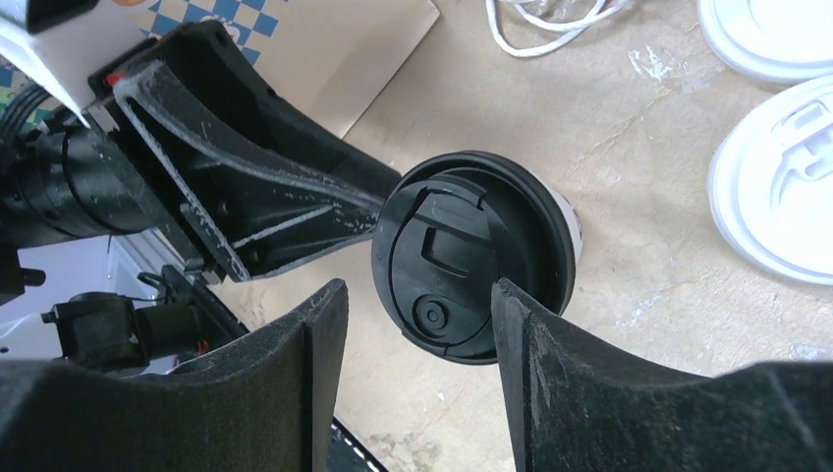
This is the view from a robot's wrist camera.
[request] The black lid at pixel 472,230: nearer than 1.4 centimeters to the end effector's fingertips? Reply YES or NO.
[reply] NO
